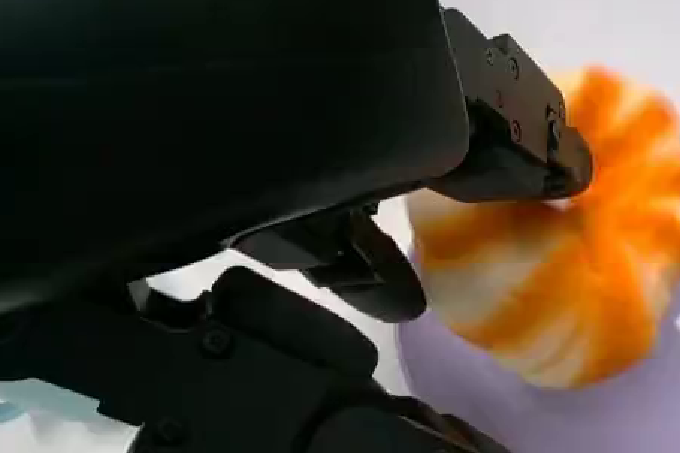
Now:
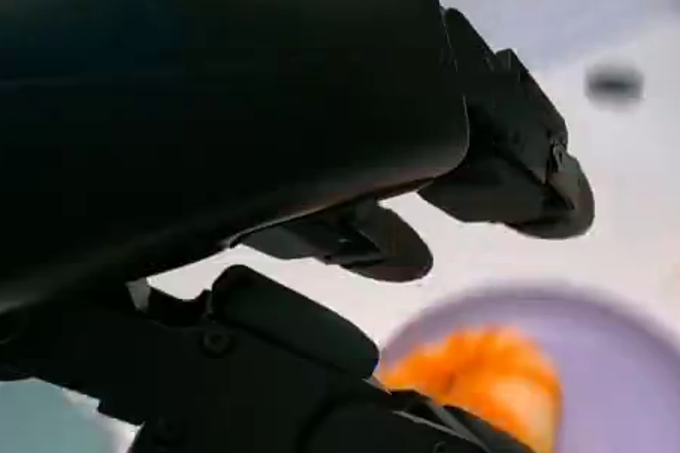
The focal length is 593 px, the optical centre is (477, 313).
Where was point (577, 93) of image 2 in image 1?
out of view
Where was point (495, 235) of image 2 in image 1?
[548, 71]
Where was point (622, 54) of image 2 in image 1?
out of view
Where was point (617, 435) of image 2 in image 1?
out of view
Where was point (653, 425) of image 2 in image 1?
out of view
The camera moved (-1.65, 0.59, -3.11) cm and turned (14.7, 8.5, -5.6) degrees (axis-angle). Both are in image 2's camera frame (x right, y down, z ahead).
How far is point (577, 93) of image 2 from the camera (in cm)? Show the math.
In image 1: out of view, so can't triangulate
Depth by eye ≈ 58.3 cm
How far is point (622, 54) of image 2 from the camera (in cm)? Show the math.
In image 1: out of view, so can't triangulate
Depth by eye ≈ 63.1 cm
